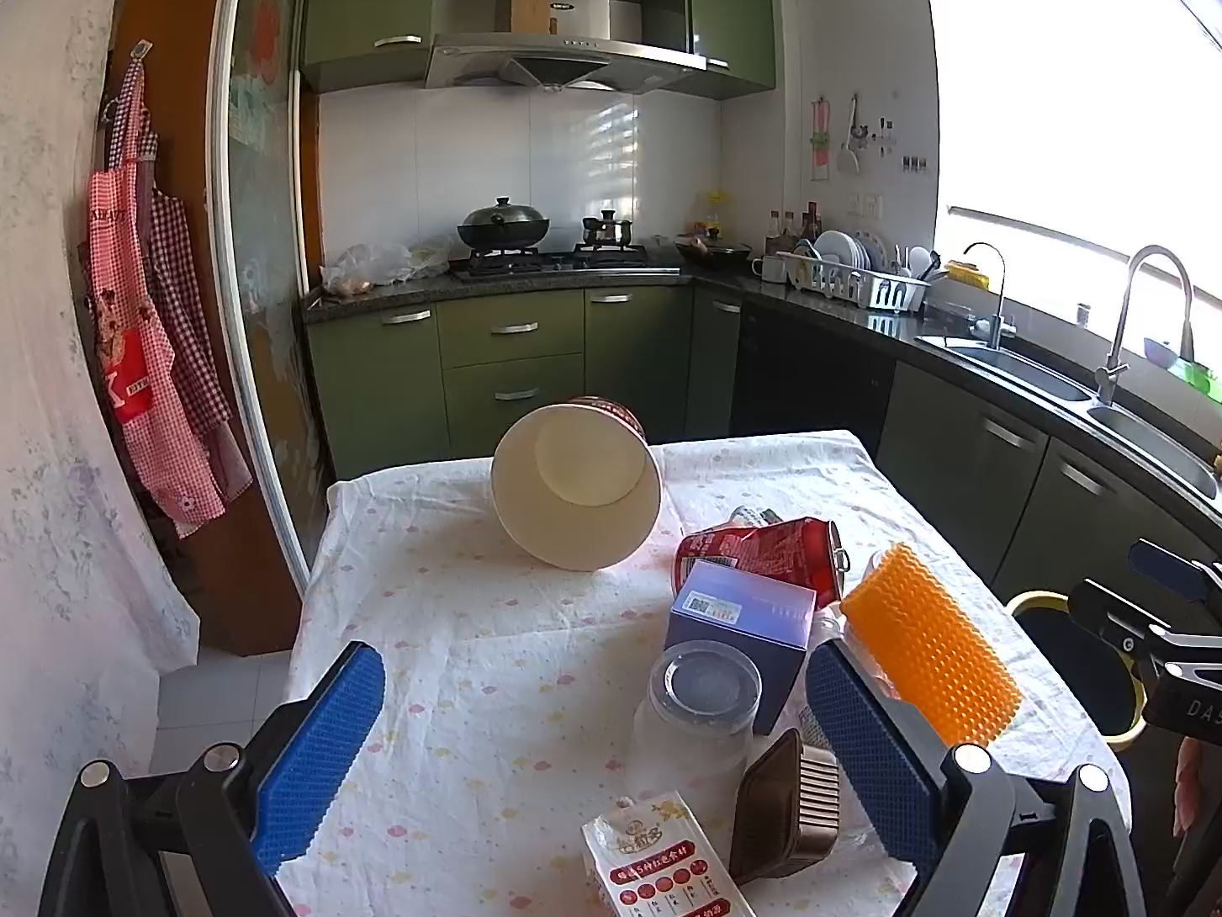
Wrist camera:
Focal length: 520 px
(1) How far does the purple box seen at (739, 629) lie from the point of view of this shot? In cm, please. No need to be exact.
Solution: The depth is 26 cm.
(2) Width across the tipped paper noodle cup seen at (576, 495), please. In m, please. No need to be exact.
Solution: Probably around 0.13 m.
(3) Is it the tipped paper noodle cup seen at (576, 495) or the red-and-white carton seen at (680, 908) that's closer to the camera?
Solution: Pretty sure it's the red-and-white carton.
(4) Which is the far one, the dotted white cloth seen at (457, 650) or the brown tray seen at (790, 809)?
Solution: The dotted white cloth is further away.
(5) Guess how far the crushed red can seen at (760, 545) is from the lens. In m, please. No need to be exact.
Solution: Somewhere near 0.32 m.
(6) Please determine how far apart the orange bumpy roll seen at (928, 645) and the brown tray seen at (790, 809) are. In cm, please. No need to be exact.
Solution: About 13 cm apart.
